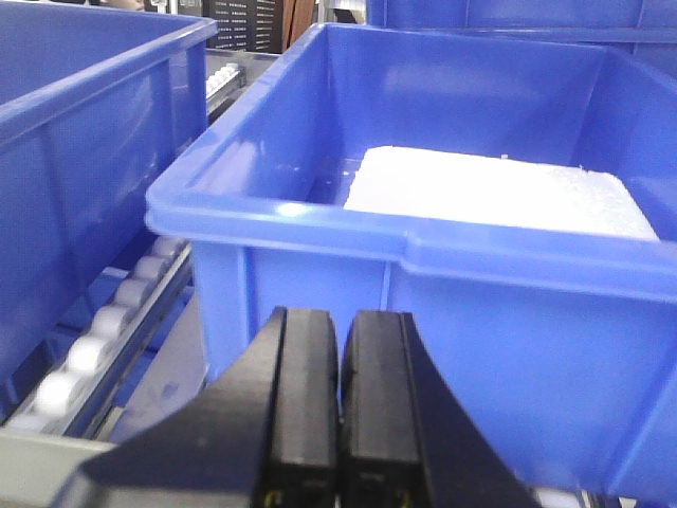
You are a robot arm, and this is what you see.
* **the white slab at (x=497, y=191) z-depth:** 45.5 centimetres
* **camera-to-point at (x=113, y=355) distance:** 38.6 centimetres
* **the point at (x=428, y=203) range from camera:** 43.2 centimetres
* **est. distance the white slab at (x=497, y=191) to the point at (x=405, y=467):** 41.2 centimetres
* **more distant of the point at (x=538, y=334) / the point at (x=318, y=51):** the point at (x=318, y=51)
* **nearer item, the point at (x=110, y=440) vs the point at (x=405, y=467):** the point at (x=405, y=467)
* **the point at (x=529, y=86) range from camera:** 61.8 centimetres
